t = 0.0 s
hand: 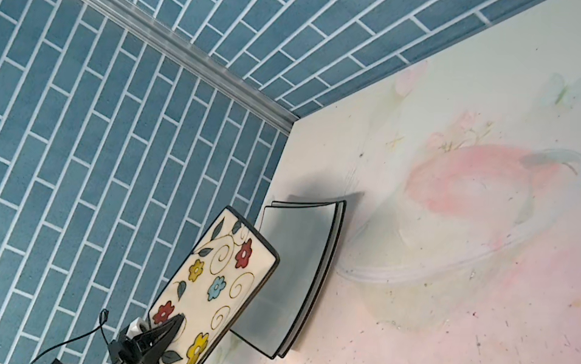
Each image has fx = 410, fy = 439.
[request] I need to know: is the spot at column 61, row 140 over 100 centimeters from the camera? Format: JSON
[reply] {"result": false}
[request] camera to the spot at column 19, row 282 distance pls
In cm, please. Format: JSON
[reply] {"result_cm": 65}
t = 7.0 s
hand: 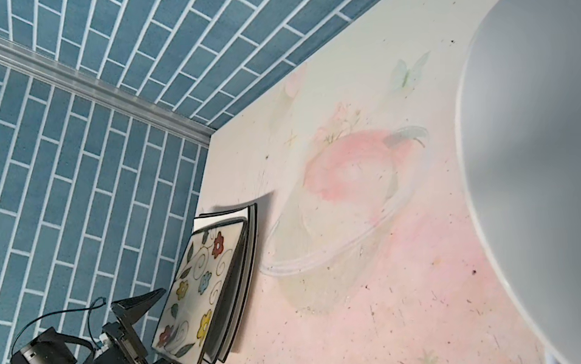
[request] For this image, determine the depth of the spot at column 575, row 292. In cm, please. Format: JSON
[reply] {"result_cm": 14}
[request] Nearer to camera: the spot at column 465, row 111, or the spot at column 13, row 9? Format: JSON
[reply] {"result": "spot at column 465, row 111"}
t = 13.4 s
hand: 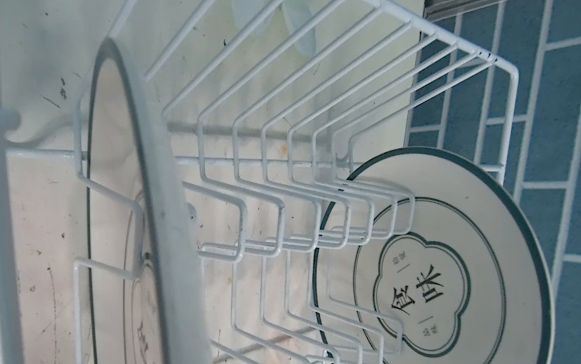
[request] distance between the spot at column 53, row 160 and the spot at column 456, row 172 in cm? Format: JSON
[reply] {"result_cm": 22}
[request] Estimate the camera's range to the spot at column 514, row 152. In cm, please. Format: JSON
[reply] {"result_cm": 49}
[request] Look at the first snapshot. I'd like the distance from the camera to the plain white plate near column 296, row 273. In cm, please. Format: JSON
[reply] {"result_cm": 58}
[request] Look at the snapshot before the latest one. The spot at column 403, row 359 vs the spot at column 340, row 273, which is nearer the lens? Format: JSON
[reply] {"result": "spot at column 403, row 359"}
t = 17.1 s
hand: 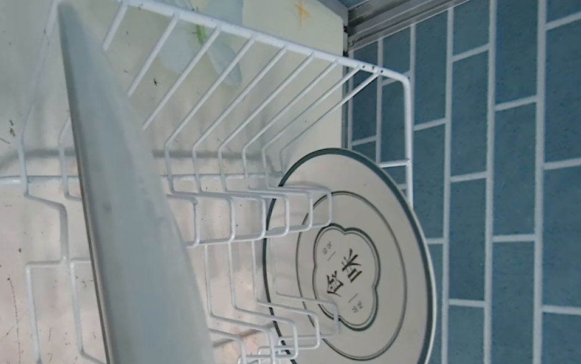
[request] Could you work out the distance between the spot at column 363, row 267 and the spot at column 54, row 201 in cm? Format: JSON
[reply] {"result_cm": 21}
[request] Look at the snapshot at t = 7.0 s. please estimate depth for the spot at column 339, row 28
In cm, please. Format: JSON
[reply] {"result_cm": 64}
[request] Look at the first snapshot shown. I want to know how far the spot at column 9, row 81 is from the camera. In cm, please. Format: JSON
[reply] {"result_cm": 69}
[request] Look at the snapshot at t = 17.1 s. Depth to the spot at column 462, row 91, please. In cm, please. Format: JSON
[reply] {"result_cm": 52}
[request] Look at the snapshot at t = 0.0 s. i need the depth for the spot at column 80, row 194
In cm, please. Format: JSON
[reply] {"result_cm": 73}
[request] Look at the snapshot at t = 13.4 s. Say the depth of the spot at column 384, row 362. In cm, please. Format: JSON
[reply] {"result_cm": 30}
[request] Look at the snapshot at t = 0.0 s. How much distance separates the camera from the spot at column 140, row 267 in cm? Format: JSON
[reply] {"result_cm": 77}
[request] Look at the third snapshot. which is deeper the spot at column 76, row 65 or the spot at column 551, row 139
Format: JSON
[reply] {"result": "spot at column 551, row 139"}
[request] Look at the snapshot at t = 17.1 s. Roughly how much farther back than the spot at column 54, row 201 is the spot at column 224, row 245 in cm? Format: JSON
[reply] {"result_cm": 11}
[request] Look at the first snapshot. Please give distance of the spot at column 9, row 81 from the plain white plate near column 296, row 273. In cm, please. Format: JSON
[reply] {"result_cm": 60}
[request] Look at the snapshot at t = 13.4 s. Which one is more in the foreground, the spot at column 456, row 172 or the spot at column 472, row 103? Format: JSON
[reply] {"result": "spot at column 456, row 172"}
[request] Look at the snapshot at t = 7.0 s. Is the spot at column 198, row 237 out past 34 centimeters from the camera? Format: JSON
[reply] {"result": true}
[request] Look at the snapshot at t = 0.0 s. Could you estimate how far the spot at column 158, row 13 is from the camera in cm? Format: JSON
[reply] {"result_cm": 80}
